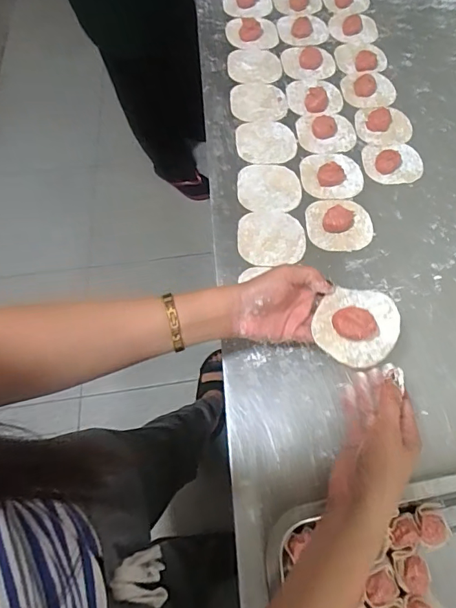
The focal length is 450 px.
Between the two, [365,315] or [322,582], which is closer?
[322,582]

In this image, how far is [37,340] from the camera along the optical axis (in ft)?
1.28

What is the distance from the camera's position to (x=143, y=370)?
1352mm

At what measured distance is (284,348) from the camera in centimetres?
52.4

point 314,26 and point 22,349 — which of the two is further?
point 314,26

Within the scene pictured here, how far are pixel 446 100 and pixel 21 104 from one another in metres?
1.70

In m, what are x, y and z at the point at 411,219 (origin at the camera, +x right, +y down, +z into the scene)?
(0.250, -0.117, 0.561)

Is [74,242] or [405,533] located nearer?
[405,533]

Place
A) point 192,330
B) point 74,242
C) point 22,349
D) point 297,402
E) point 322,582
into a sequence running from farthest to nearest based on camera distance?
1. point 74,242
2. point 297,402
3. point 192,330
4. point 22,349
5. point 322,582

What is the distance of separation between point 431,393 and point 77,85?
1786mm

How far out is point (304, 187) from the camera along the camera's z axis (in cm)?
59.7

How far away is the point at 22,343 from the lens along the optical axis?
38.6 cm

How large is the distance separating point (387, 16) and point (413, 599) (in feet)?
2.71

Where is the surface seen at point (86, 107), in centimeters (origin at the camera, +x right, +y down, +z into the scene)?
(-54.0, -79.4, 178.2)

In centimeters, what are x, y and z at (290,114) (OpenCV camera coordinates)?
(9.7, -29.3, 64.1)

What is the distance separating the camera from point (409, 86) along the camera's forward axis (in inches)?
25.20

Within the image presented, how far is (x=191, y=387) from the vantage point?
134.3 cm

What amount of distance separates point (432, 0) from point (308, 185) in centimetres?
47.3

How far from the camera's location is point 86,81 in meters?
1.73

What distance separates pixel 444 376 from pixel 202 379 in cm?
84.8

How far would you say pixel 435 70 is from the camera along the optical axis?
0.65 meters

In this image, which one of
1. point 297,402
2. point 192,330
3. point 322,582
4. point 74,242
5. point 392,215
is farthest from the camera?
point 74,242

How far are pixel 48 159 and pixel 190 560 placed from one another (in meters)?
1.43
